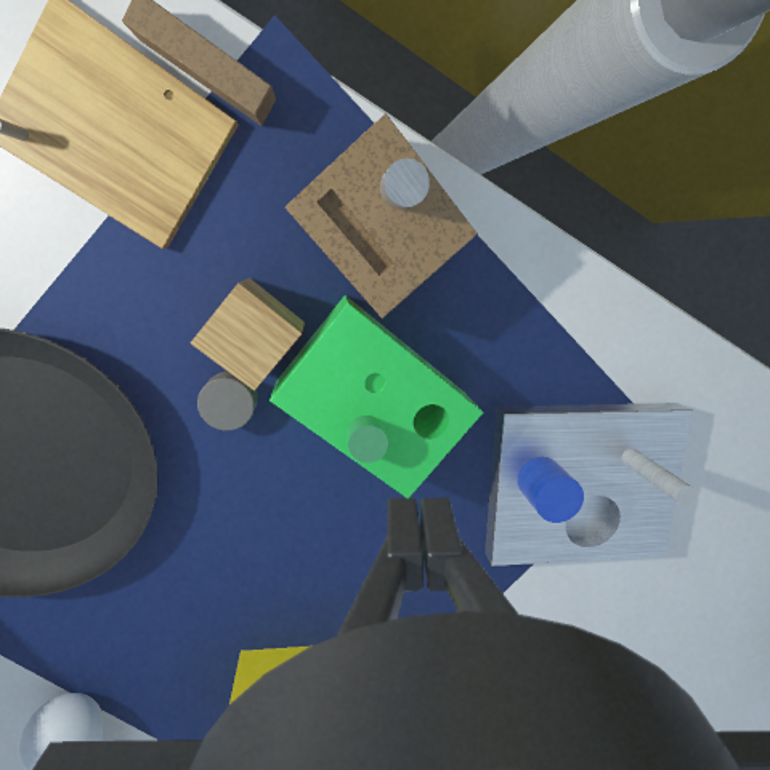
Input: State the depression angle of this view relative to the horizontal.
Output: 73 degrees
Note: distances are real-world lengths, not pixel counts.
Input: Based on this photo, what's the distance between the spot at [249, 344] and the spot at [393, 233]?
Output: 0.10m
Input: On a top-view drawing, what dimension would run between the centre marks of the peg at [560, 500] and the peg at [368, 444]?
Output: 0.14m
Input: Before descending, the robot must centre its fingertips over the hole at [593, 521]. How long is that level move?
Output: 0.21m
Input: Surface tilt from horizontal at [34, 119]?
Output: 0 degrees
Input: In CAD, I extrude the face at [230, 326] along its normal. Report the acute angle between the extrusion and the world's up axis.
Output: 0 degrees
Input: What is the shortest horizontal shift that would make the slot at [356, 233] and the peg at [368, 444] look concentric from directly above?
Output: 0.12m
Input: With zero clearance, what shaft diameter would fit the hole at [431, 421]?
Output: 0.02m
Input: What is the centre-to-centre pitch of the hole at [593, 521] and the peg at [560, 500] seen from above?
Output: 0.06m
